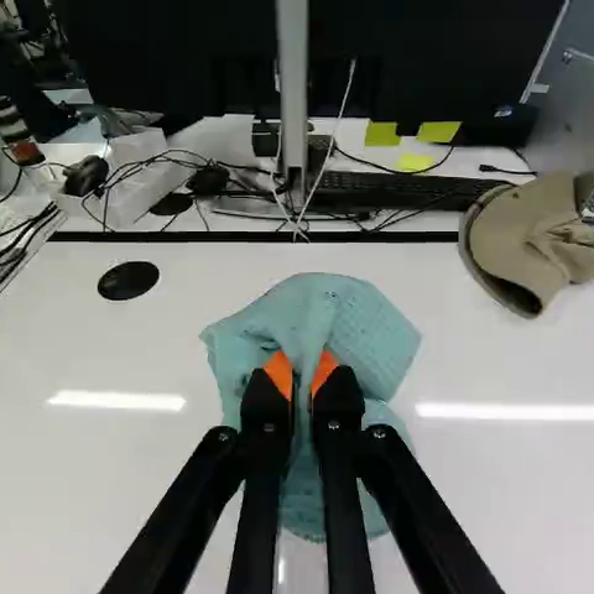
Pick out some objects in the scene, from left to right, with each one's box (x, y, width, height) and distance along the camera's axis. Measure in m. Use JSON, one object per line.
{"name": "black computer monitor", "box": [53, 0, 225, 116], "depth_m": 0.457}
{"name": "black computer mouse", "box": [63, 155, 46, 42], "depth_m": 0.549}
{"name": "black computer mouse", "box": [98, 261, 62, 40], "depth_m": 0.452}
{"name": "black computer monitor", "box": [308, 0, 258, 129], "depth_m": 0.463}
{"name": "black keyboard", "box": [311, 171, 198, 43], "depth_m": 0.563}
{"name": "yellow sticky note", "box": [365, 121, 36, 25], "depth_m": 0.579}
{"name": "yellow sticky note", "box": [396, 153, 38, 19], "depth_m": 0.720}
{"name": "yellow sticky note", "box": [417, 121, 45, 23], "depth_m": 0.586}

